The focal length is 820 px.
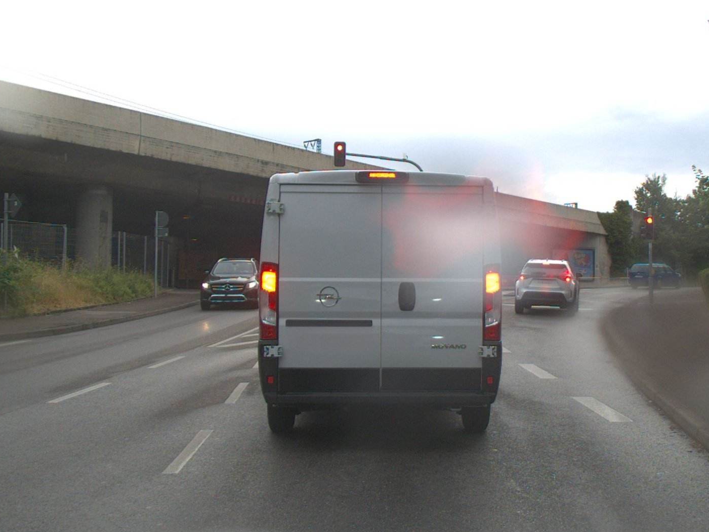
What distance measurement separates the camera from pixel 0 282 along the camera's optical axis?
2013 centimetres

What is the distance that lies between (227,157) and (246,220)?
15682 mm

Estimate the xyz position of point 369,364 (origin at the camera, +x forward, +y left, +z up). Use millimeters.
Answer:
(6676, -126, -767)

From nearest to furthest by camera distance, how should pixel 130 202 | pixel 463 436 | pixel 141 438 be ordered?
pixel 463 436
pixel 141 438
pixel 130 202

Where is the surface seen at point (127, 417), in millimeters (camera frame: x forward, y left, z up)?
(8254, 2238, -1429)

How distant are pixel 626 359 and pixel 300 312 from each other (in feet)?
23.3

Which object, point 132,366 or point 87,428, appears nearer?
point 87,428

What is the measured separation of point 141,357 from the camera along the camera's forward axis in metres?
13.3

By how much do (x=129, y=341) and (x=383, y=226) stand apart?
35.3 feet

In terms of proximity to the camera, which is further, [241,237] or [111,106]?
[241,237]

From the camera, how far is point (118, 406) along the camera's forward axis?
8.83m

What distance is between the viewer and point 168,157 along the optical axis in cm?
3635

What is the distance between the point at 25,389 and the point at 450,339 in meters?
5.97

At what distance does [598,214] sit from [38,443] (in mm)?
67624

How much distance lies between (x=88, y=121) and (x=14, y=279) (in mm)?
14601

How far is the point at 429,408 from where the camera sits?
23.7 feet

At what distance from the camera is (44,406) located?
29.4 ft

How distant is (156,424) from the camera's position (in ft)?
25.7

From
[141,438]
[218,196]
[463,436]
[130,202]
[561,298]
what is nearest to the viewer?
[463,436]

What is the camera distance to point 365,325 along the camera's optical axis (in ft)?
21.9

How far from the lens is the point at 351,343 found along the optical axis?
6.65 meters

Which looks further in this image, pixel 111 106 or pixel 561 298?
pixel 111 106

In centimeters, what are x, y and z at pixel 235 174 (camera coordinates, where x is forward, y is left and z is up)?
(4056, 586, 428)
